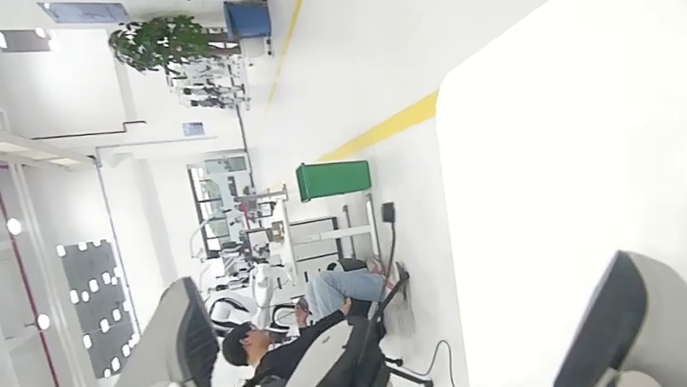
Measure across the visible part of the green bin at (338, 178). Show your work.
Real size ~ 47.3 cm
Edge pixels: (297, 184), (370, 171)
Apparent size = sqrt((370 - 297)**2 + (184 - 171)**2) = 74 px
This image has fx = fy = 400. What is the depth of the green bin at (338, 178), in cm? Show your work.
Distance from the camera = focal length * real size / apparent size = 400 * 47.3 / 74 = 255.7 cm
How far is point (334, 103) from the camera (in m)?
3.083
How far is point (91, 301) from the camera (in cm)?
574.1
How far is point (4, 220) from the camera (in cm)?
535.3
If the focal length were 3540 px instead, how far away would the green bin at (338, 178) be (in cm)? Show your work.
Distance from the camera = focal length * real size / apparent size = 3540 * 47.3 / 74 = 2262.7 cm
